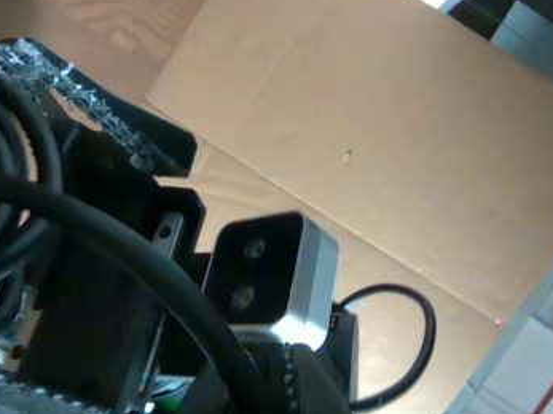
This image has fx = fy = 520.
| farther from lens, the surface at column 510, row 341 or the surface at column 490, row 220 | surface at column 510, row 341 |
| the surface at column 289, row 85 distance from viewpoint (millimetres) | 917 |
| the surface at column 415, row 123 camera range (millimetres) | 913 |
| the surface at column 531, row 241 z-depth (millimetres) | 924 |
| sensor-to-surface at column 416, row 390 distance (millimetres) | 975 |
